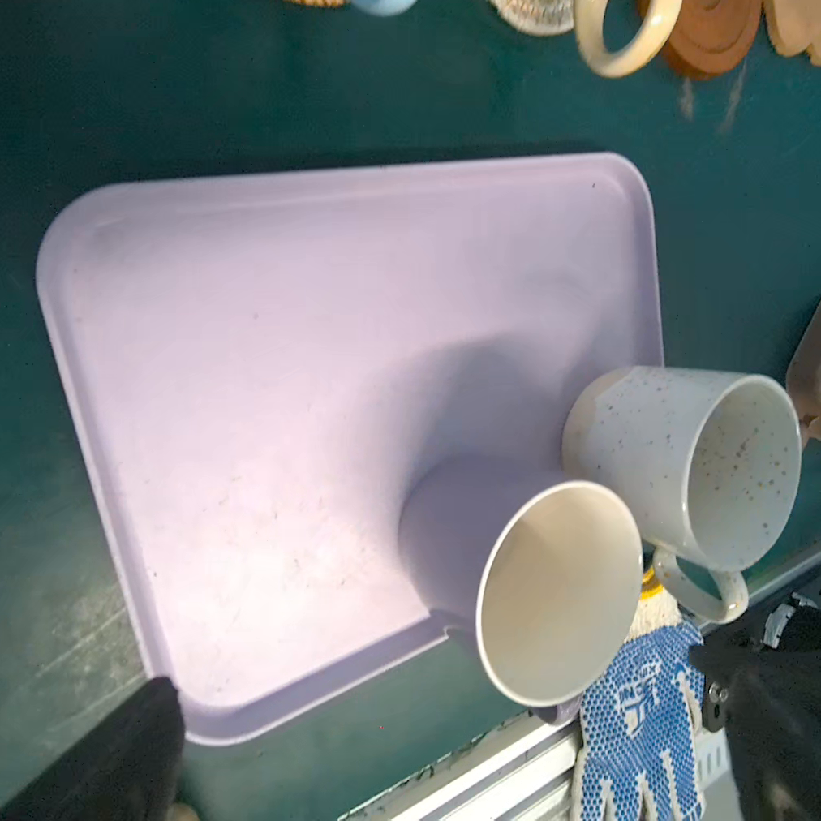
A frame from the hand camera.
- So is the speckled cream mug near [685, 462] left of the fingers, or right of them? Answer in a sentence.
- I'd say right.
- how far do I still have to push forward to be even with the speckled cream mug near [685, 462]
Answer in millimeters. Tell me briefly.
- Around 136 millimeters forward.
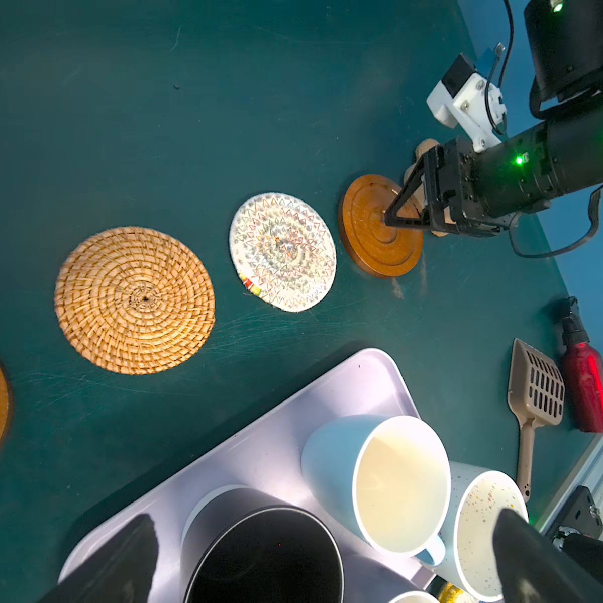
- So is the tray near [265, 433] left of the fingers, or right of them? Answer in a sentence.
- I'd say left.
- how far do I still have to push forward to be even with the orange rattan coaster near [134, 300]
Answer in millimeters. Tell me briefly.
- Around 176 millimeters forward.
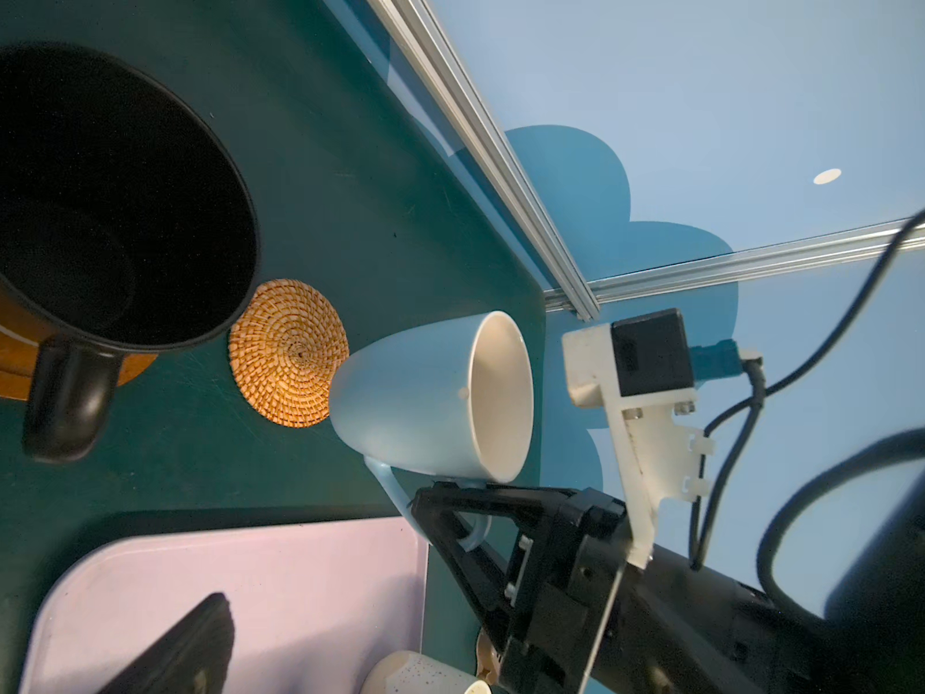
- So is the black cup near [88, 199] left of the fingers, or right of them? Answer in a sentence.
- I'd say left.
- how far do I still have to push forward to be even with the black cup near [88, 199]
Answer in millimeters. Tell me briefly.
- Around 138 millimeters forward.
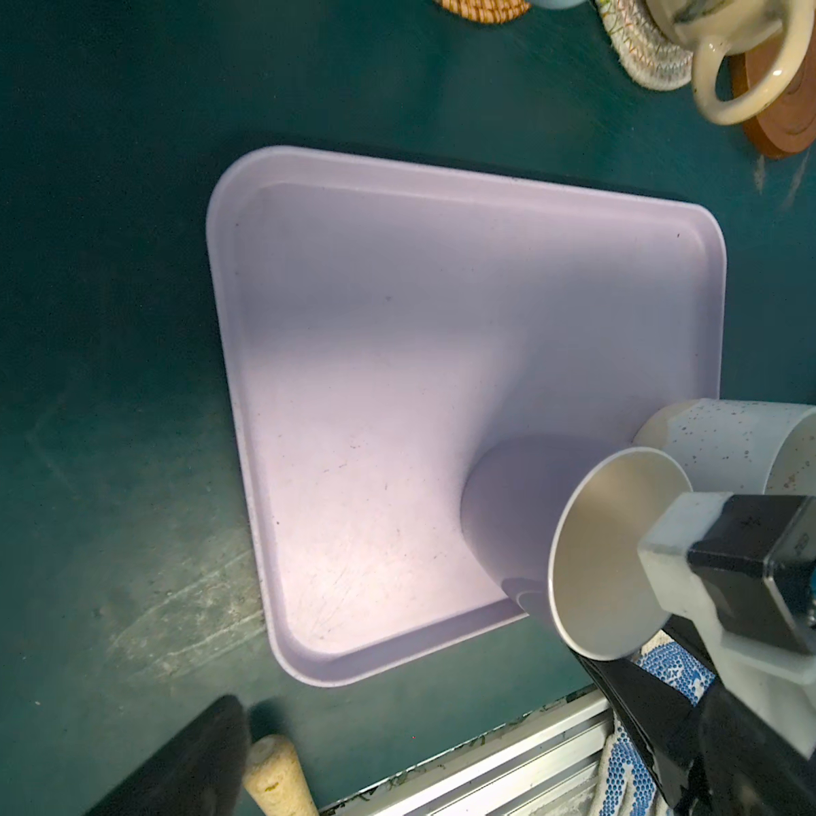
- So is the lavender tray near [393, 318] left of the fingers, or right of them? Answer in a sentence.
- I'd say left.
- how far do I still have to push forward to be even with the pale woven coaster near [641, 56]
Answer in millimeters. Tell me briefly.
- Around 263 millimeters forward.
